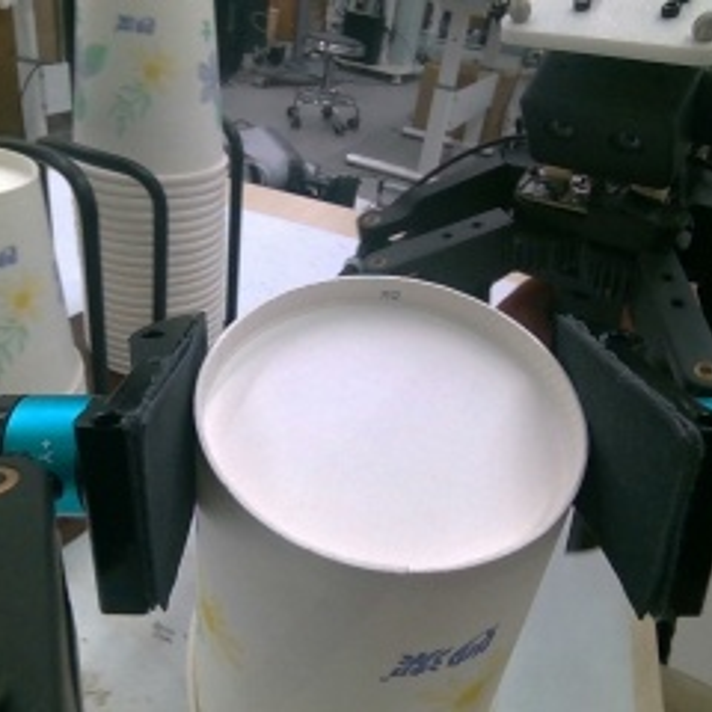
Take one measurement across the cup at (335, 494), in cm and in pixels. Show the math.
Physical size ~ 4.5 cm
Opposite edges: (201, 491), (571, 500)
Size in pixels = sqrt((571 - 201)**2 + (500 - 491)**2) = 370 px
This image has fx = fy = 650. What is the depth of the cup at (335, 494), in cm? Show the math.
Depth = focal length * physical size / size in pixels = 650 * 4.5 / 370 = 7.9 cm
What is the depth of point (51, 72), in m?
2.027
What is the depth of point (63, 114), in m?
2.145
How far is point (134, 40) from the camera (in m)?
0.251
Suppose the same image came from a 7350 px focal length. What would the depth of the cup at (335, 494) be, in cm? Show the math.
Depth = focal length * physical size / size in pixels = 7350 * 4.5 / 370 = 89.4 cm
